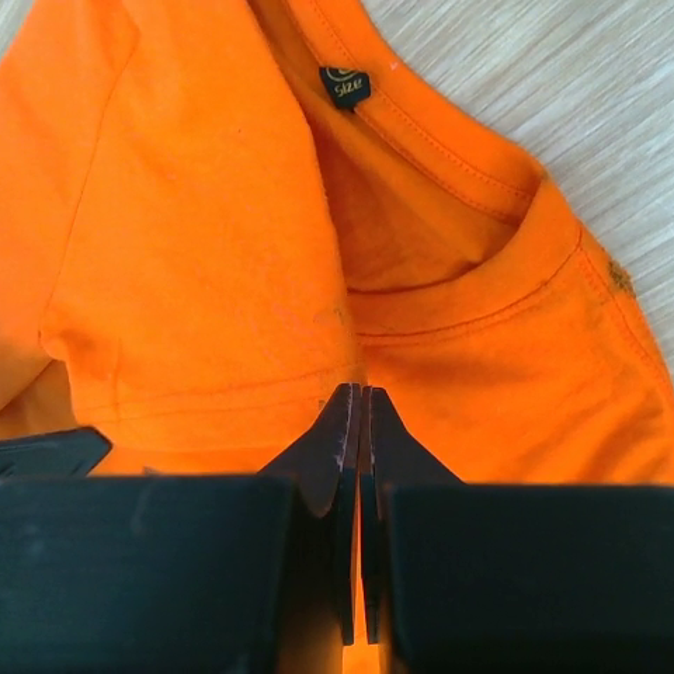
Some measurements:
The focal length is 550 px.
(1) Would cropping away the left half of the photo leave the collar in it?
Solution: yes
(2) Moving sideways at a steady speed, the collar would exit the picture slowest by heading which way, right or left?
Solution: left
